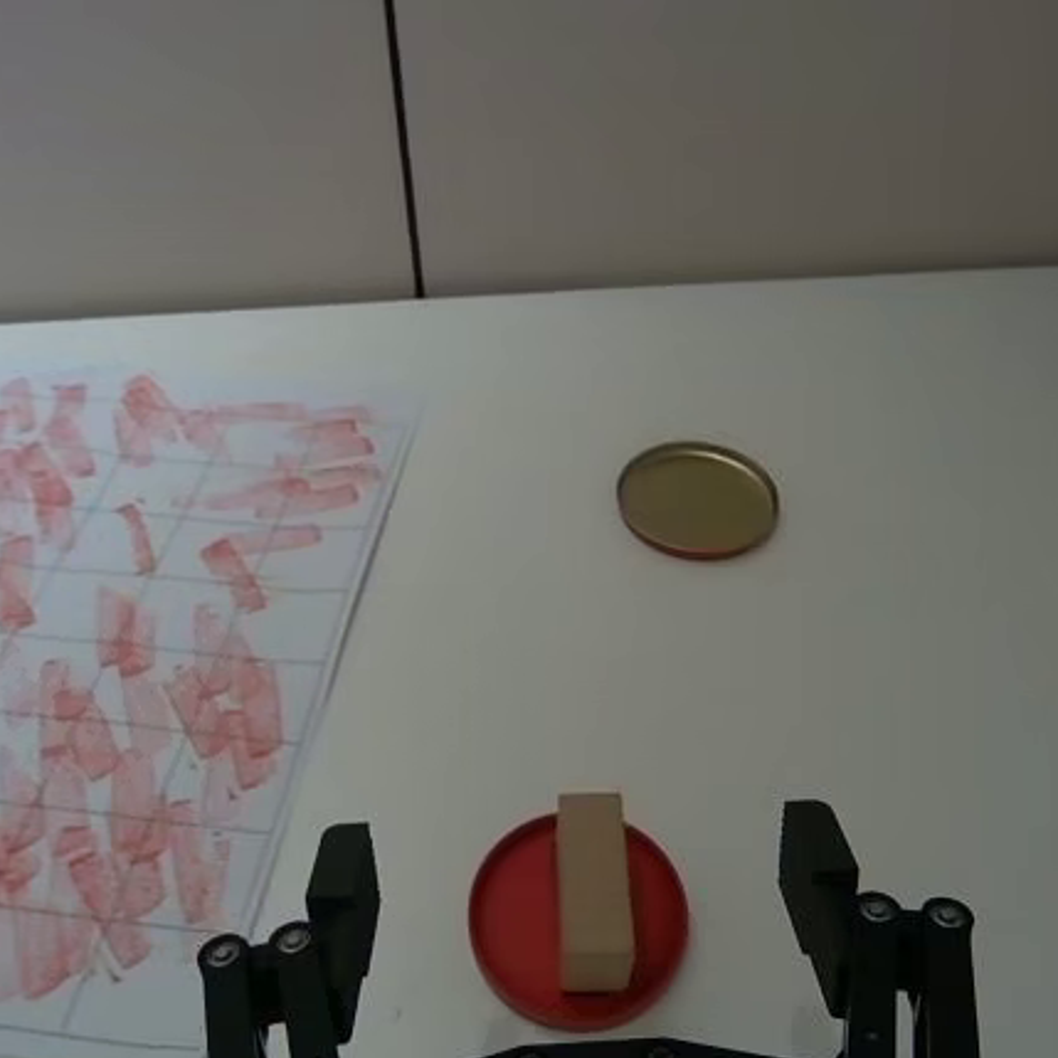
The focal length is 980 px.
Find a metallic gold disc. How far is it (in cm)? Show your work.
Position in the image: (694, 499)
Edge pixels: (620, 500), (778, 500)
Size in the image = 778 - 620 = 158 px
Physical size: about 6.3 cm
Depth = focal length * physical size / size in the image = 980 * 6.3 / 158 = 39.1 cm
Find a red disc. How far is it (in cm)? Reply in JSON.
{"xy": [514, 911], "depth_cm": 27.7}
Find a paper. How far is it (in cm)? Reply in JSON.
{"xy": [43, 713], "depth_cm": 32.2}
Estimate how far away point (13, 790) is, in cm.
30.4
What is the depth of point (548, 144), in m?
0.439
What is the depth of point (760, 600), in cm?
35.7
